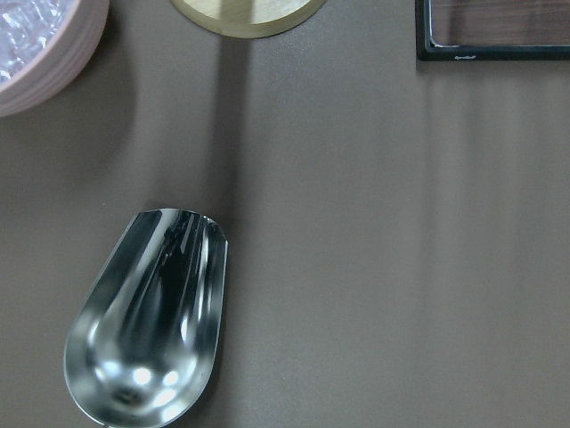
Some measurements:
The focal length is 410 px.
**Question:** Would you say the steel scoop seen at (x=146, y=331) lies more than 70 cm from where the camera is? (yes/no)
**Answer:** no

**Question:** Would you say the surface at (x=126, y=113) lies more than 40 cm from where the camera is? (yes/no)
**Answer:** no

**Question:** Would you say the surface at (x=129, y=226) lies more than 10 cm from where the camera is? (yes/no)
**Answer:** yes

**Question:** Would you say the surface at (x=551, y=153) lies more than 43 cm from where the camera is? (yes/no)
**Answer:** no

